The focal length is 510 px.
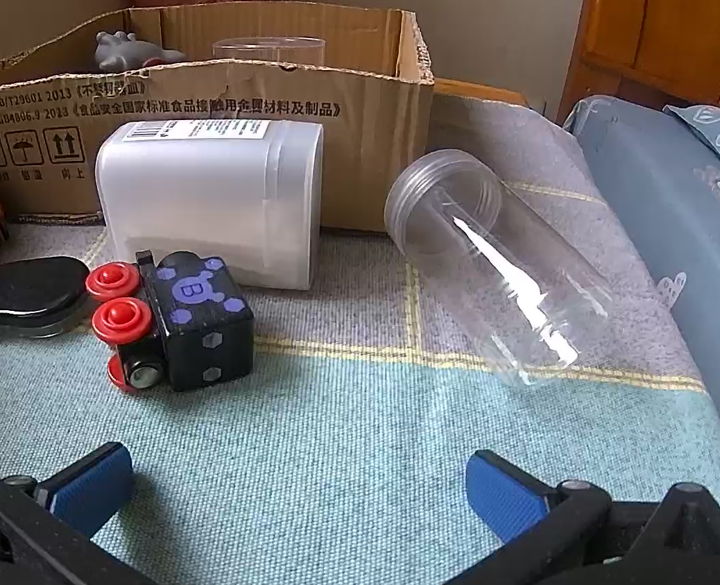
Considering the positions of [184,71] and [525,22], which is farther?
[525,22]

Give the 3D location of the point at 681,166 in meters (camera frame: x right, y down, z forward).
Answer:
(0.543, -0.218, 0.727)

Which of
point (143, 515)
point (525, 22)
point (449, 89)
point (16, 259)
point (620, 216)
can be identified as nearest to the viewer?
point (143, 515)

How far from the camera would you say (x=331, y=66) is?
1.349 ft

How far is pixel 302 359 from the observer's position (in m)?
0.182

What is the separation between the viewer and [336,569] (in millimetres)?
126

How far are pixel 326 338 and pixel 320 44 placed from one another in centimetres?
22.2

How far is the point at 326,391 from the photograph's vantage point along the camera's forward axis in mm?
173

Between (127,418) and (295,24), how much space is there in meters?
0.355

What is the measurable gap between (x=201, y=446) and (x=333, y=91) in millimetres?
139

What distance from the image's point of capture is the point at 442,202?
200 millimetres

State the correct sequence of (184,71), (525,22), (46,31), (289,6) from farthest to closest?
(525,22) > (46,31) > (289,6) > (184,71)

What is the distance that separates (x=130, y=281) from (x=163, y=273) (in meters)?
0.012

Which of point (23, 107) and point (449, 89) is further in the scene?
point (449, 89)

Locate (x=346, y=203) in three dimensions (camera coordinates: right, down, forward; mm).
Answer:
(-6, -39, 225)

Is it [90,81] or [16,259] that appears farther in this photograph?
[16,259]

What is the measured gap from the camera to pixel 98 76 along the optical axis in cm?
18.6

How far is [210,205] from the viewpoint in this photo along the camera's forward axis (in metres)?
0.179

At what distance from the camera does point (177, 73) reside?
0.187 m

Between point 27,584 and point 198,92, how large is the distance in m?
0.189

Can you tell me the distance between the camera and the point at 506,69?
3.749 feet

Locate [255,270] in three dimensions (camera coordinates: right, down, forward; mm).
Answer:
(-40, -8, 195)

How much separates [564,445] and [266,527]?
104 millimetres
